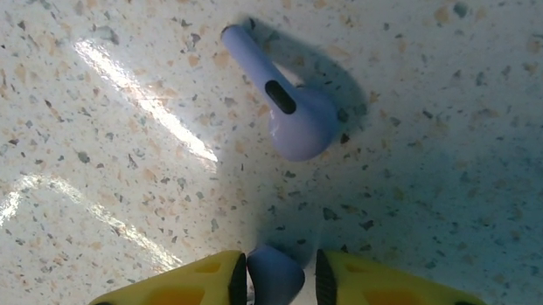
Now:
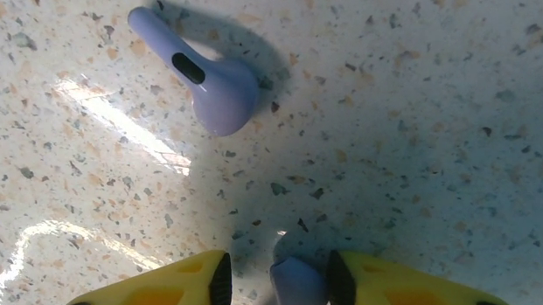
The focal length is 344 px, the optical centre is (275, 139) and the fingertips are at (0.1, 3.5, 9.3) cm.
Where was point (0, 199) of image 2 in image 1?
[52, 177]
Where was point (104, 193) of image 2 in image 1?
[156, 189]
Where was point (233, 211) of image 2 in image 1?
[281, 227]
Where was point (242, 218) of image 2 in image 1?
[288, 235]
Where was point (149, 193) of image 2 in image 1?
[200, 197]
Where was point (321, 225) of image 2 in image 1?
[363, 254]
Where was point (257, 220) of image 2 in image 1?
[302, 239]
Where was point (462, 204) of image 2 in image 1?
[506, 259]
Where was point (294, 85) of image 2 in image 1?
[368, 121]
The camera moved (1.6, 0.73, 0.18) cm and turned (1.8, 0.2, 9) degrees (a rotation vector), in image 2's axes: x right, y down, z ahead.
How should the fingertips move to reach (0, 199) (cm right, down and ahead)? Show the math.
Same point in image 1: (52, 177)
Lens distortion: small
Without the rotation = (52, 177) rotated by (-1.8, -0.2, -9) degrees = (59, 223)
Disparity in x = 59 - 0 = 59 px
Pixels from centre = 59 - 275 = -216 px
Depth = (focal length * move right - pixels from centre * move ahead) / disparity = (344 * 1.6 - (-216) * 0.18) / 59 = (550.4 - (-38.88)) / 59 = 589.28 / 59 = 10.0 cm
Right of the camera = (x - centre x) * depth / focal length = (0 - 275) * 10.0 / 344 = -8.0 cm
Down from the camera = (y - centre y) * depth / focal length = (199 - 139) * 10.0 / 344 = 1.7 cm
Offset = (right, down, depth) - fingertips = (-8.0, 1.7, 10.0) - (0.1, 3.5, 9.3) = (-8.1, -1.8, 0.7) cm
Between the fingers? no
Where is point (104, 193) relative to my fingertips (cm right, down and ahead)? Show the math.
Same point in image 1: (156, 189)
Lens distortion: small
Without the rotation = (156, 189) rotated by (-1.8, -0.2, -9) degrees = (164, 218)
Disparity in x = 164 - 104 = 60 px
Pixels from centre = 164 - 275 = -111 px
Depth = (focal length * move right - pixels from centre * move ahead) / disparity = (344 * 1.6 - (-111) * 0.18) / 60 = (550.4 - (-19.98)) / 60 = 570.38 / 60 = 9.5 cm
Right of the camera = (x - centre x) * depth / focal length = (104 - 275) * 9.5 / 344 = -4.7 cm
Down from the camera = (y - centre y) * depth / focal length = (193 - 139) * 9.5 / 344 = 1.5 cm
Offset = (right, down, depth) - fingertips = (-4.7, 1.5, 9.5) - (0.1, 3.5, 9.3) = (-4.8, -2.0, 0.2) cm
Between the fingers? maybe
